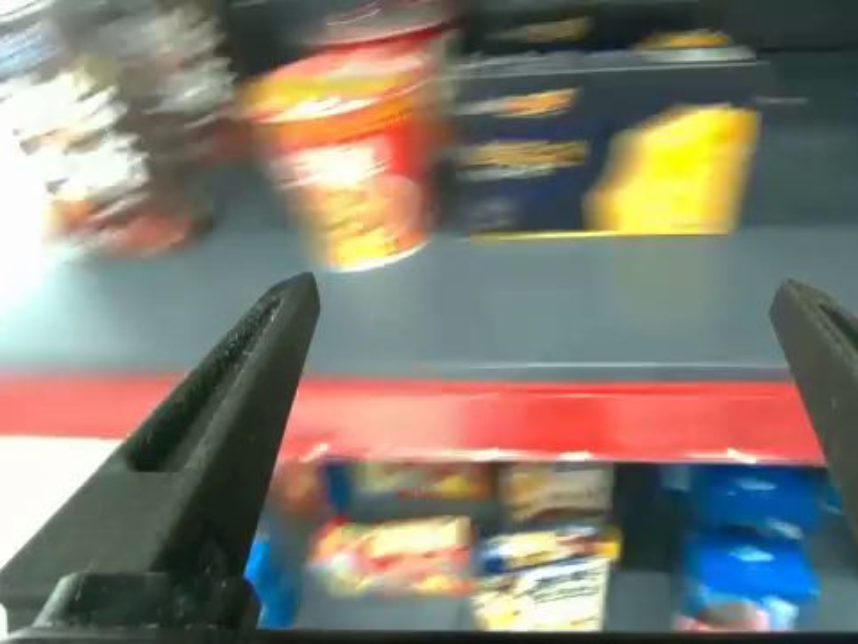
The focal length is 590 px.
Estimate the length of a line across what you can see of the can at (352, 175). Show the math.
Actual size ≈ 12.6 cm
Endpoints: (333, 51), (367, 267)
Apparent size = sqrt((367 - 333)^2 + (267 - 51)^2) = 219 px
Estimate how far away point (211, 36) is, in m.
0.419
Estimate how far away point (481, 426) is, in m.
0.296
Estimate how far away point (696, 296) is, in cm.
32.6
